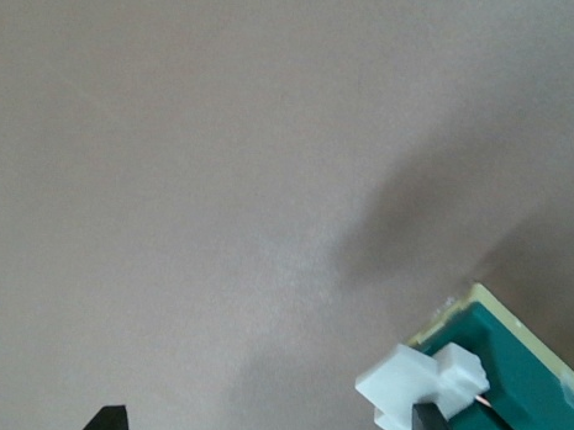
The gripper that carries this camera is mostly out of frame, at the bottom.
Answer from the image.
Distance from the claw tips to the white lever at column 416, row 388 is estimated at 0.05 meters.
